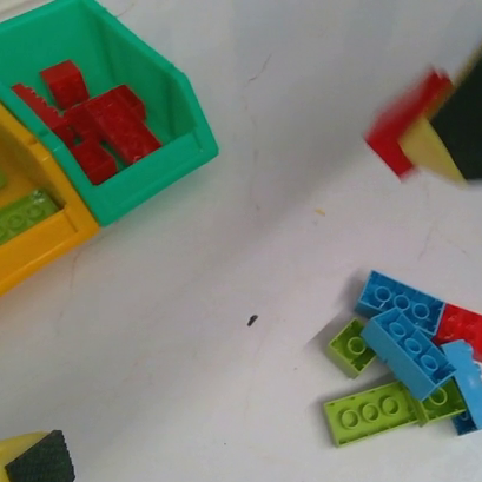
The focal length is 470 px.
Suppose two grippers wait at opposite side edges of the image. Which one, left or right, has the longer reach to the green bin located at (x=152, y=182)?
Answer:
Right.
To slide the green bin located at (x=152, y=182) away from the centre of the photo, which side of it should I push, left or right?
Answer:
Right.
